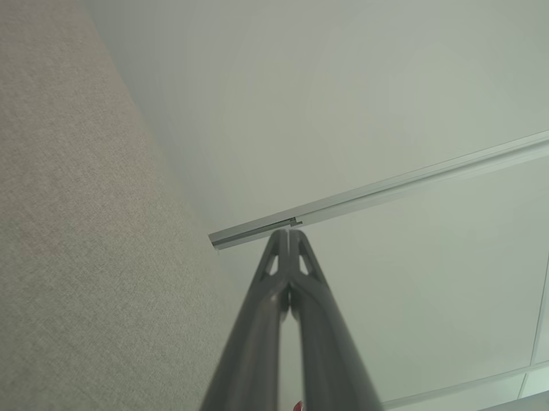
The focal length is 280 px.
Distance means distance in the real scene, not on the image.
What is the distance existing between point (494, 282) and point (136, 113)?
112.8cm

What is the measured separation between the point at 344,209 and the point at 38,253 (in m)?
0.680

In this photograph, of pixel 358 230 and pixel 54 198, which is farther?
pixel 358 230

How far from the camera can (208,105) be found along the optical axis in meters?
0.636

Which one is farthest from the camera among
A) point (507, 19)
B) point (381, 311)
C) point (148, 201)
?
point (381, 311)

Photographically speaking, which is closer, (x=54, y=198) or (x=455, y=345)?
(x=54, y=198)

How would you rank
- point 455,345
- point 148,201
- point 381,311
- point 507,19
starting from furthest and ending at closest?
point 455,345 → point 381,311 → point 507,19 → point 148,201

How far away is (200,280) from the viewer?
1.180ft

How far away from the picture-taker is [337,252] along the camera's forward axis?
32.22 inches

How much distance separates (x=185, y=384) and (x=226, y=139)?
0.524 m

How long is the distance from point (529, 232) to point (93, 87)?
3.699 feet

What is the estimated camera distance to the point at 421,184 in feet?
2.377

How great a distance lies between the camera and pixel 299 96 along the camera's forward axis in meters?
0.630

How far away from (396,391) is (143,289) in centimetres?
130.6

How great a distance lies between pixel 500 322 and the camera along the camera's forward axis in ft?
3.152

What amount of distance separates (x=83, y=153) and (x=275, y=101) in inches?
18.43

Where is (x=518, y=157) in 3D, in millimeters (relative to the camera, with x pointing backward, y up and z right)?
(-688, 130, 656)

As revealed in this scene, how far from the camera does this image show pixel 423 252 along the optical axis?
82.3cm

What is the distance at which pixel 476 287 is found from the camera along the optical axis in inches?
34.96

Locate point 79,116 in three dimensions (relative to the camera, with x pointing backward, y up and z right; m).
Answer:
(-0.250, 0.077, -0.168)

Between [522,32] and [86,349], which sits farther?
[522,32]

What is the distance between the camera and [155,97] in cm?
62.6

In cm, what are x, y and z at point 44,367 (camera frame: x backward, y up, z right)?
(-15.4, -9.1, -12.9)
